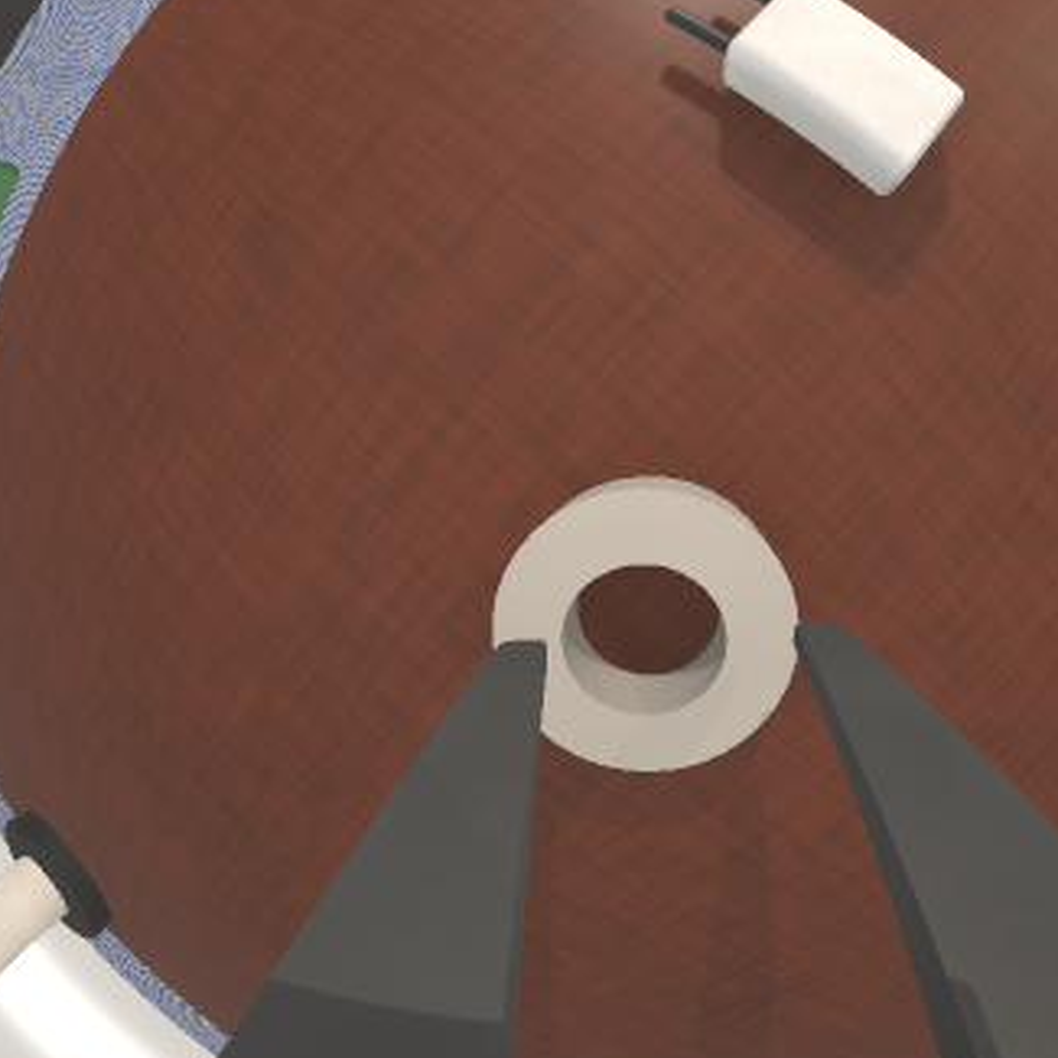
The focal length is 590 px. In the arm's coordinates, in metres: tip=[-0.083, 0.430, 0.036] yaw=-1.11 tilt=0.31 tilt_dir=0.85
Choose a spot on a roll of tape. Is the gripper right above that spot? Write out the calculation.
Roll of tape: at (688, 695)
Where the gripper would land: (674, 580)
Offset right in the picture ~ 0.002 m
Offset up in the picture ~ -0.020 m
Picture right, in the arm's axes = (cos(yaw), sin(yaw)) = (cos(-1.11), sin(-1.11)) = (0.445, -0.896)
Picture up, in the arm's axes = (-sin(yaw), cos(yaw)) = (0.896, 0.445)
Move = offset right * picture right + offset up * picture up = 0.002 * (0.445, -0.896) + (-0.020) * (0.896, 0.445) = (-0.017, -0.011) m
Goal = tip + move = (-0.083, 0.430) + (-0.017, -0.011) = (-0.100, 0.419) m
Length of the move = sqrt((-0.017)**2 + (-0.011)**2) = 0.02025 m
Lined up (within 0.02 m)? 0.02025 >= 0.02, so no
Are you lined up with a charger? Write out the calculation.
Charger: at (831, 79)
Where the gripper would land: (674, 580)
Offset right in the picture ~ 0.037 m
Offset up in the picture ~ 0.103 m
Picture right, in the arm's axes = (cos(yaw), sin(yaw)) = (cos(-1.11), sin(-1.11)) = (0.445, -0.896)
Picture up, in the arm's axes = (-sin(yaw), cos(yaw)) = (0.896, 0.445)
Move = offset right * picture right + offset up * picture up = 0.037 * (0.445, -0.896) + 0.103 * (0.896, 0.445) = (0.109, 0.013) m
Goal = tip + move = (-0.083, 0.430) + (0.109, 0.013) = (0.026, 0.443) m
Length of the move = sqrt(0.109**2 + 0.013**2) = 0.110 m
Lined up (within 0.02 m)? 0.110 >= 0.02, so no
